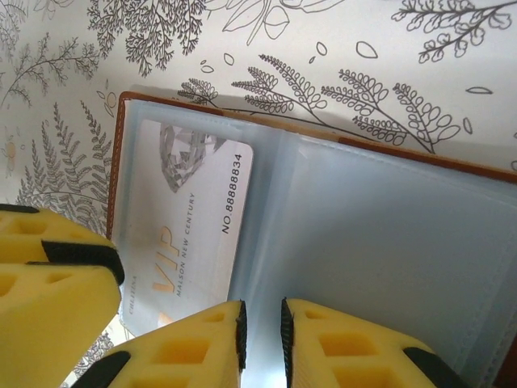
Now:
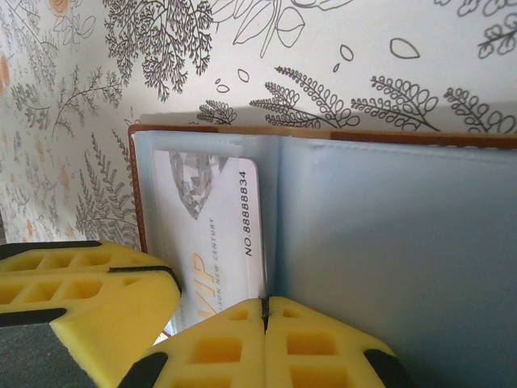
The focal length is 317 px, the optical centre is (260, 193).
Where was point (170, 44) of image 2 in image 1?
[159, 23]
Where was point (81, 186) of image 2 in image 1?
[32, 158]
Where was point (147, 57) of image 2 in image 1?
[132, 34]
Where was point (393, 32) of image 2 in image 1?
[359, 36]
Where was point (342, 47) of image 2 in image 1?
[319, 43]
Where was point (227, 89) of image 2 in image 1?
[211, 70]
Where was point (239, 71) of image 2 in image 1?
[225, 55]
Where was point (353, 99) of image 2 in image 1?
[323, 86]
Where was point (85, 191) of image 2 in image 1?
[35, 163]
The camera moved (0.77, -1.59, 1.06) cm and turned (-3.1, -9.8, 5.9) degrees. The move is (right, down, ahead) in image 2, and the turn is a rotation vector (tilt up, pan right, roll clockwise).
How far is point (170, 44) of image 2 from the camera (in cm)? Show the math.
In image 1: (159, 23)
Lens distortion: small
Corrected for the turn = (159, 23) rotated by (3.1, 9.8, -5.9) degrees = (197, 17)
Shift in x = 197 − 170 = 27 px
Pixels from centre = 197 − 260 = -63 px
Depth = (focal length × move right − pixels from centre × move ahead) ÷ shift = (317 × 0.77 − (-63) × 1.06) ÷ 27 = (244.09 − (-66.78)) ÷ 27 = 310.87 ÷ 27 = 11.5 cm
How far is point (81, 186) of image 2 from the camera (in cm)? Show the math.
In image 1: (32, 158)
Lens distortion: small
Corrected for the turn = (32, 158) rotated by (3.1, 9.8, -5.9) degrees = (102, 164)
Shift in y = 164 − 186 = -22 px
Pixels from centre = 164 − 193 = -29 px
Depth = (focal length × move down − pixels from centre × move ahead) ÷ shift = (317 × (-1.59) − (-29) × 1.06) ÷ (-22) = (-504.03 − (-30.74)) ÷ (-22) = -473.29 ÷ (-22) = 21.5 cm
